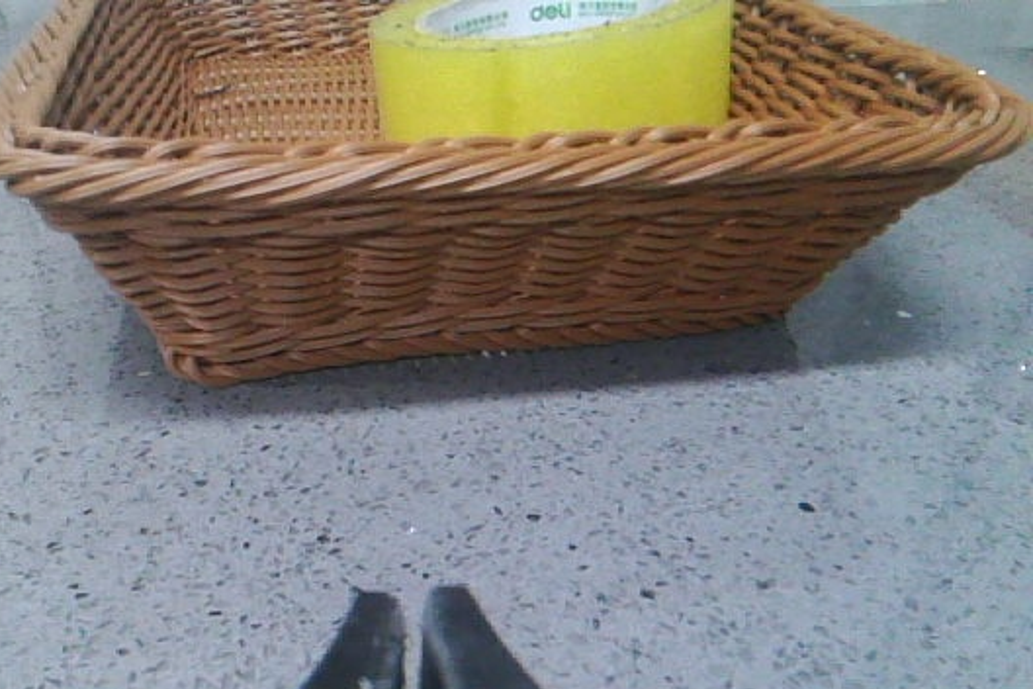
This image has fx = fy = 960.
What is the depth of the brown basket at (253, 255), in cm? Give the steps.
Physical size ≈ 19.5 cm
Edge pixels: (14, 192), (930, 192)
Size in the image = 930 - 14 = 916 px
Depth = focal length * physical size / size in the image = 960 * 19.5 / 916 = 20.4 cm
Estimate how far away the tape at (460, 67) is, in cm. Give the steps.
Physical size ≈ 10.5 cm
Edge pixels: (374, 70), (728, 70)
Size in the image = 728 - 374 = 354 px
Depth = focal length * physical size / size in the image = 960 * 10.5 / 354 = 28.5 cm
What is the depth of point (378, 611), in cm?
10.6
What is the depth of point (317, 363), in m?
0.242
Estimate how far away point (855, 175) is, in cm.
20.7
